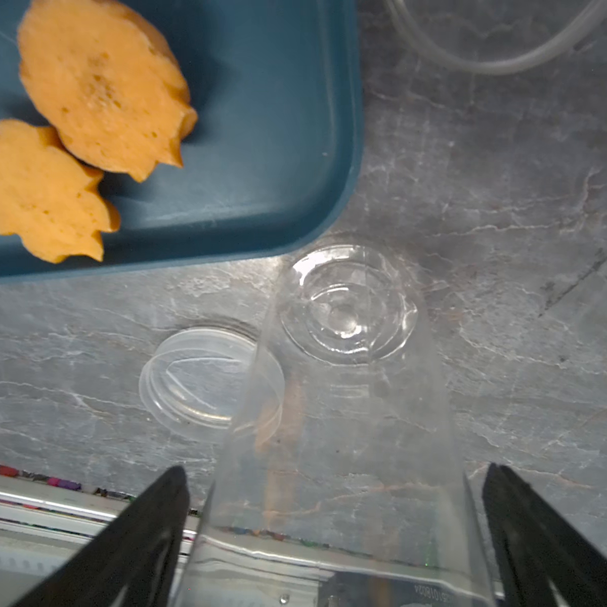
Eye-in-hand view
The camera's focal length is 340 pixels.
To be placed on the lid at pixel x=192, y=378, does the blue tray at pixel x=259, y=190 have to go down or up in the frame?
=> down
The blue tray at pixel x=259, y=190 right or left of gripper?
=> left
Tell me: which way should the gripper move sideways to avoid the lid at pixel x=192, y=378, left or right?
=> right
To get the lid at pixel x=192, y=378 over to the blue tray at pixel x=259, y=190, would it have to move closer to the camera or farther from the camera?
=> closer
